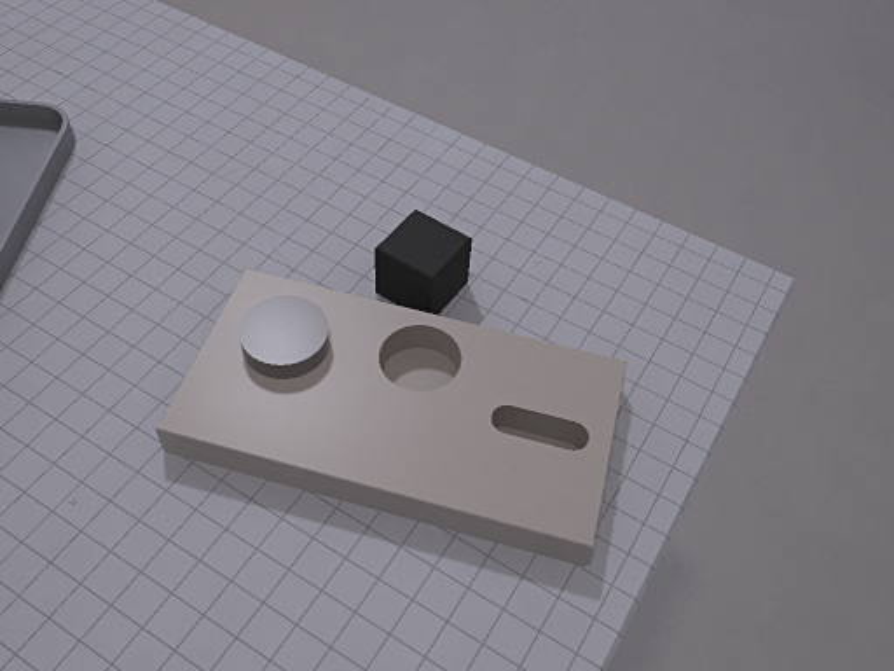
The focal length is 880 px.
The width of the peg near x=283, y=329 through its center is 3.7 centimetres.
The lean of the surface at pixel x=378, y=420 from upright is 90 deg.
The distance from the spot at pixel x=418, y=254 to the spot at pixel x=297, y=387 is 8.2 centimetres.
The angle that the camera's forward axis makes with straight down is 38 deg.
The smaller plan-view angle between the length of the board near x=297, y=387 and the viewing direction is 79 deg.
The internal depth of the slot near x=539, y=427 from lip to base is 1.7 centimetres.
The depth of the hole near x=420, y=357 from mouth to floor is 1.7 centimetres.
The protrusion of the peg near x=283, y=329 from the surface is 1.0 centimetres.
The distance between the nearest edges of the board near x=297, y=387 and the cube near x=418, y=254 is 0.8 centimetres.
